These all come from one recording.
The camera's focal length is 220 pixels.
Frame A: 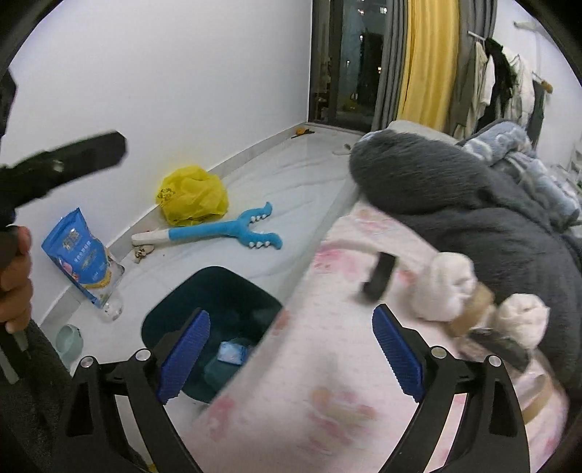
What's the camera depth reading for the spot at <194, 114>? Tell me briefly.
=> Around 90 cm.
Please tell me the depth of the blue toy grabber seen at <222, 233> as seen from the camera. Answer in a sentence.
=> The blue toy grabber seen at <222, 233> sits about 89 cm away.
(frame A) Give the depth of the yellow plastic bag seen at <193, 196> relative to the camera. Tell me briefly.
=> 89 cm or so.
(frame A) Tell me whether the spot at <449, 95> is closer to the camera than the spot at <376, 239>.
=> no
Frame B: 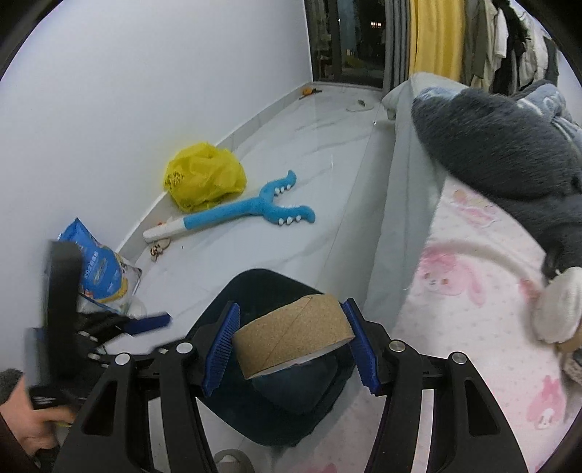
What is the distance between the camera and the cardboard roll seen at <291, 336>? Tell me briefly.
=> Roughly 8 cm.
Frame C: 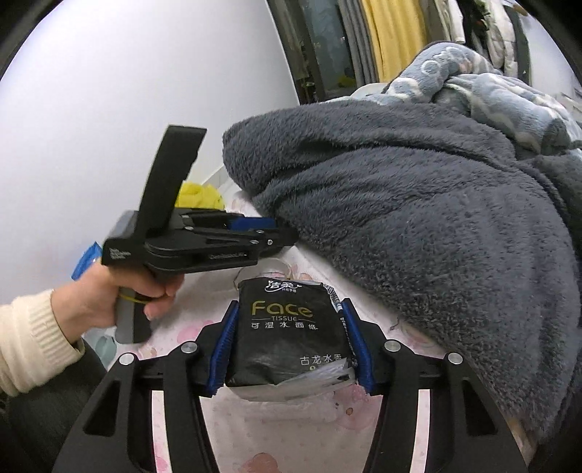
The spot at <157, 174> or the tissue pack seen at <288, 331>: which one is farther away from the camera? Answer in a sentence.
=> That would be the spot at <157, 174>.
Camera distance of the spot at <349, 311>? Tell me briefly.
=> Looks like 10 cm.
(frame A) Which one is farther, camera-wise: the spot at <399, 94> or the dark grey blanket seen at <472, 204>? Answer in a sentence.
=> I think the spot at <399, 94>.
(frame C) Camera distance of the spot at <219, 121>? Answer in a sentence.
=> The camera is 128 cm from the spot at <219, 121>.
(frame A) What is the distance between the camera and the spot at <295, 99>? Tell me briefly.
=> Around 175 cm.
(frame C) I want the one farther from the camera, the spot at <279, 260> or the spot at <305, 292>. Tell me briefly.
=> Farther: the spot at <279, 260>
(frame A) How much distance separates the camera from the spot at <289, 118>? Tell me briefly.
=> 179 cm.
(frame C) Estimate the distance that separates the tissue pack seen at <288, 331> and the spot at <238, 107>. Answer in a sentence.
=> It comes to 170 cm.
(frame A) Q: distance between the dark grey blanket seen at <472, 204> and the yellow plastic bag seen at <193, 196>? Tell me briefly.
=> Around 95 cm.
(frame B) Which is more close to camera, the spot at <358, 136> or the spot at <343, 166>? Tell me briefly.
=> Should be the spot at <343, 166>.
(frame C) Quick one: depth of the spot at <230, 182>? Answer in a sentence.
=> The depth is 140 cm.
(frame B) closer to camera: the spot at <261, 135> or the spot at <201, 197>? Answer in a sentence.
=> That's the spot at <201, 197>.
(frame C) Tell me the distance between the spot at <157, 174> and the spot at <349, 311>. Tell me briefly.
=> Straight line: 14 cm.
